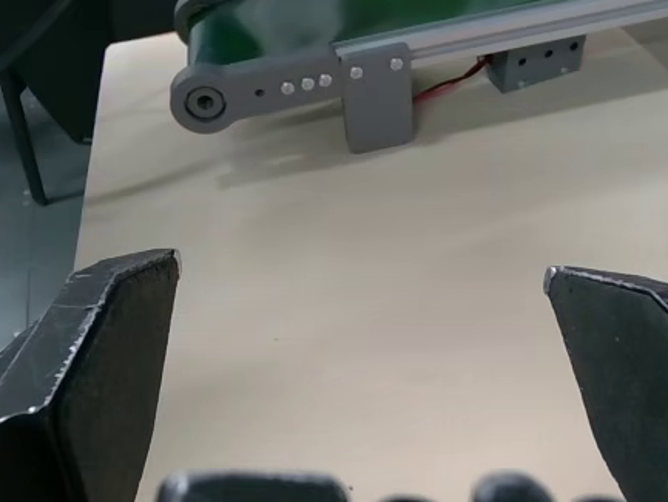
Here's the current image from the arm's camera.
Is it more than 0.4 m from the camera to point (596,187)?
no

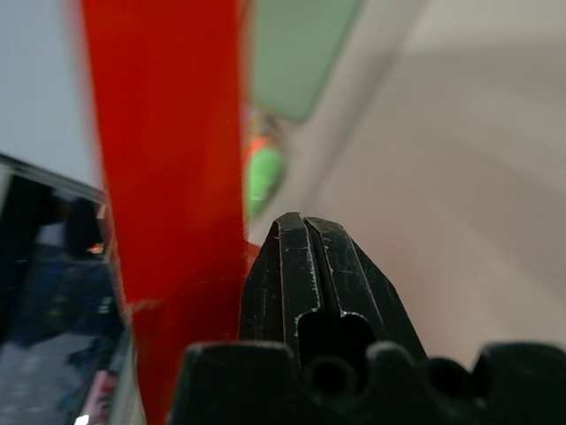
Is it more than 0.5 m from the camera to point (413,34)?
no

